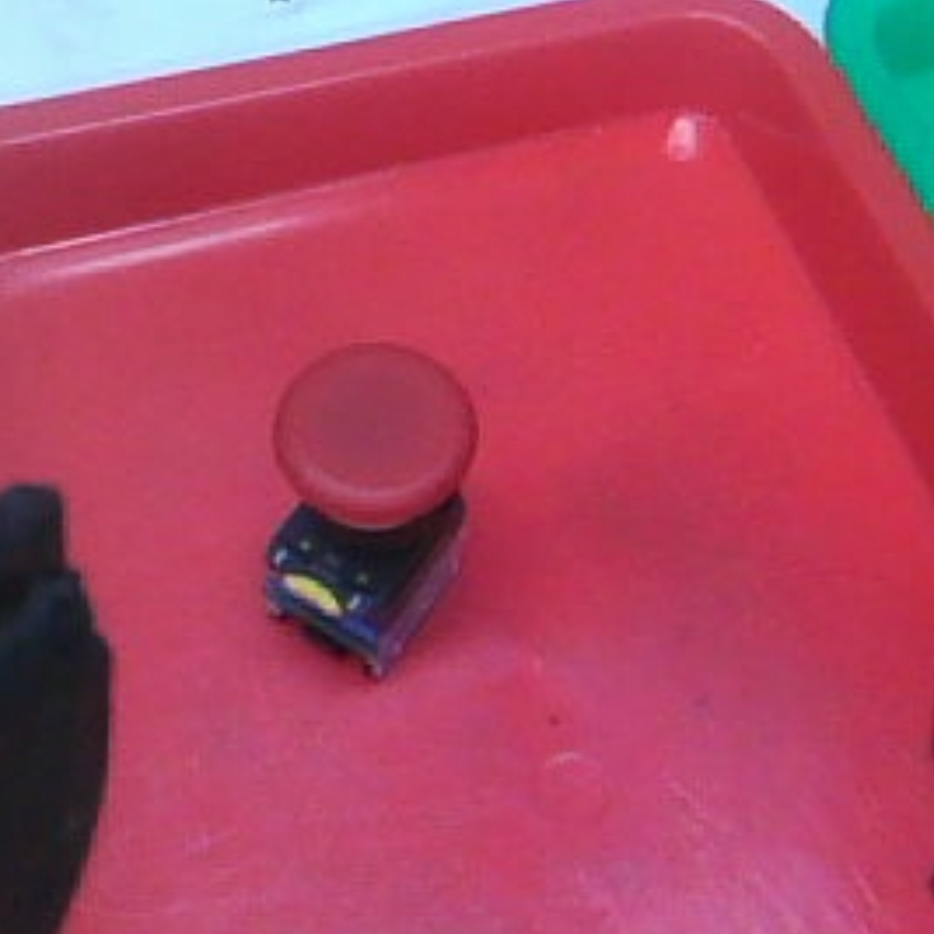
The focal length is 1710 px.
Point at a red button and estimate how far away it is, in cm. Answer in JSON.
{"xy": [372, 425], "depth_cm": 32.4}
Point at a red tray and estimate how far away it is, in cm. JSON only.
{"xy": [582, 876], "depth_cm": 34.8}
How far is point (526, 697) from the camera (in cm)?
37.0
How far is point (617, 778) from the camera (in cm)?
36.1
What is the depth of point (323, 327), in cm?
42.4
